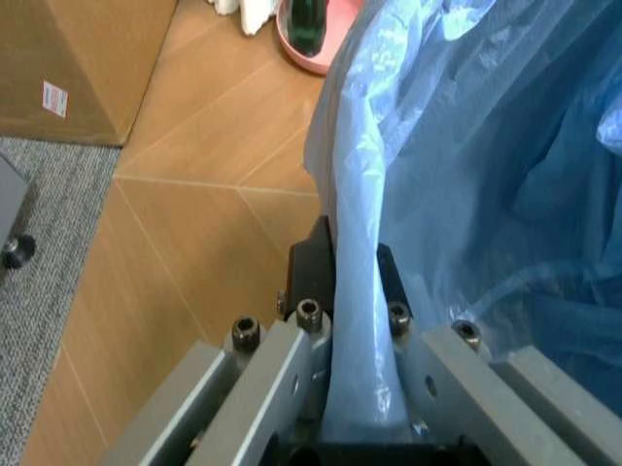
Q: Which is more close to camera, point [33, 135] or point [539, 212]?
A: Point [539, 212]
Q: what is distance of point [534, 247] to the camera
A: 23.5 centimeters
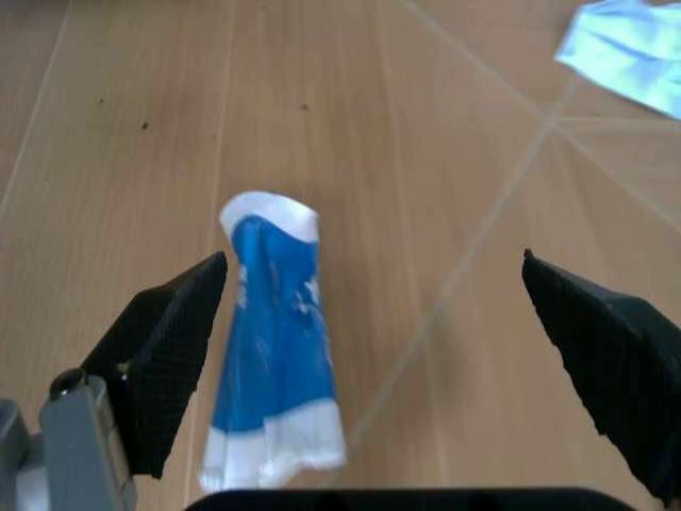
Q: Which is more close to camera, point [544, 165] or the blue-white wrapper seen at [273, 350]?
A: The blue-white wrapper seen at [273, 350]
Q: what is distance of point [410, 438] to the camera
A: 21.3 centimeters
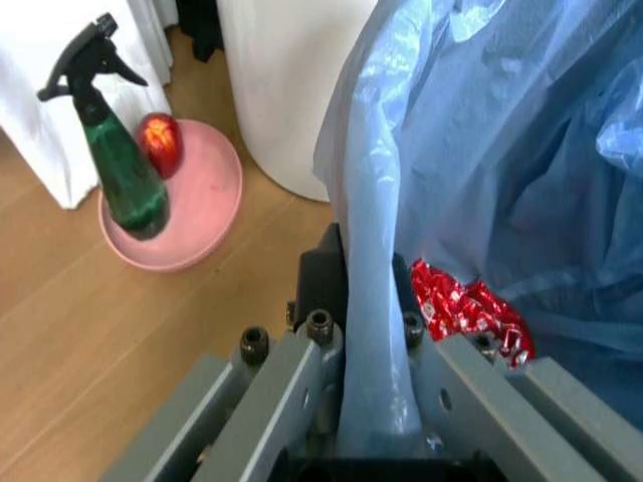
Q: Which is more close to camera, the green spray bottle seen at [126, 170] or the pink dish seen at [207, 201]?
A: The green spray bottle
Q: what is distance of the bin seen at [502, 150] to the camera
A: 20.8 centimeters
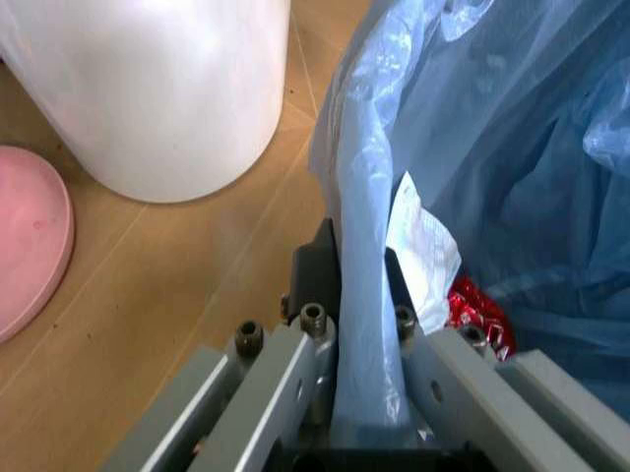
Q: Which is more close to camera, point [71, 371] or point [582, 100]?
A: Point [582, 100]
Q: what is distance of point [599, 88] to the camera
A: 15.7 centimeters
